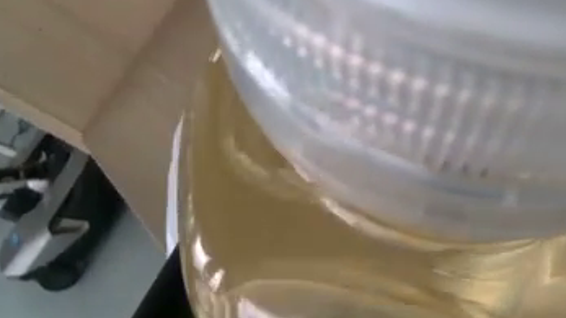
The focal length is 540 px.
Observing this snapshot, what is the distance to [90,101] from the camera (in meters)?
0.751

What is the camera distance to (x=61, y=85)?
0.727 metres

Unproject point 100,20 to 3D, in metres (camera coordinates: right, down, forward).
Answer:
(-0.229, -0.174, 0.720)

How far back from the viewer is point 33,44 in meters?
0.694

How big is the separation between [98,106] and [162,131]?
158 millimetres

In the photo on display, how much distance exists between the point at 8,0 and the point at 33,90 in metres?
0.108

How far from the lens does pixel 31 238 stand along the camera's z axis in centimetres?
165.0

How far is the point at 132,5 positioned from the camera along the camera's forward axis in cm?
73.2

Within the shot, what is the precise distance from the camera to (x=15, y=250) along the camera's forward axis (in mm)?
1667

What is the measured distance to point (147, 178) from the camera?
0.619 m

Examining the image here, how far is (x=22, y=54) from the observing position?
69.2 cm

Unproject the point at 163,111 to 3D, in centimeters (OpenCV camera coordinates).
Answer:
(-14.2, -5.6, 67.4)

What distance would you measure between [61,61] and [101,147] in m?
0.117

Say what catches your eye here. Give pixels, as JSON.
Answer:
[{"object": "bottle", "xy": [437, 305]}]
